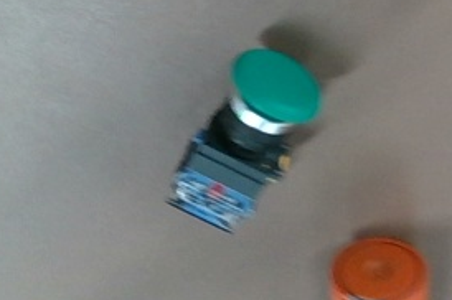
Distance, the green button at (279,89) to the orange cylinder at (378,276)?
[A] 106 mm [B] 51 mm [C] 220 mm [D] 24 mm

A

